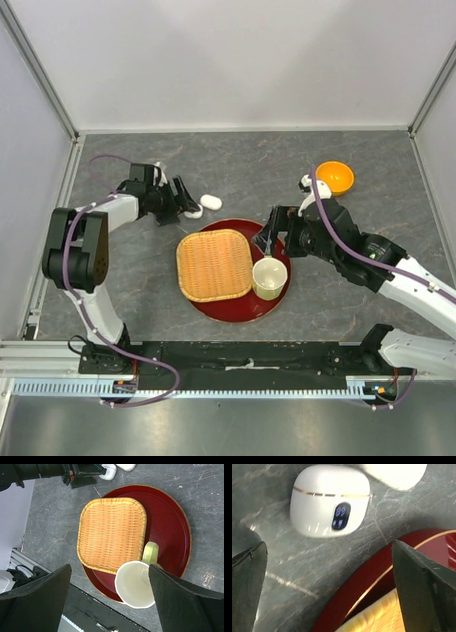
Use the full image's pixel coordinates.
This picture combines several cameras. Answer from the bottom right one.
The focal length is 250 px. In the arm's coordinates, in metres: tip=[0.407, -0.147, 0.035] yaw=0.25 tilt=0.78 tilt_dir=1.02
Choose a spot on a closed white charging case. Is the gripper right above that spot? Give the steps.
Closed white charging case: at (330, 501)
Where the gripper would land: (306, 531)
Gap right in the picture ≈ 0.003 m
Gap up in the picture ≈ 0.028 m
Picture right, in the arm's axes = (cos(yaw), sin(yaw)) = (cos(0.25), sin(0.25)) = (0.969, 0.247)
Picture up, in the arm's axes = (-sin(yaw), cos(yaw)) = (-0.247, 0.969)
Move = gap right × picture right + gap up × picture up = 0.003 × (0.969, 0.247) + 0.028 × (-0.247, 0.969) = (-0.004, 0.028) m
Goal = tip + move = (0.407, -0.147) + (-0.004, 0.028) = (0.403, -0.119) m
Distance to move = √((-0.004)² + 0.028²) = 0.028 m
Lined up (within 0.02 m)? 0.028 ≥ 0.02, so no
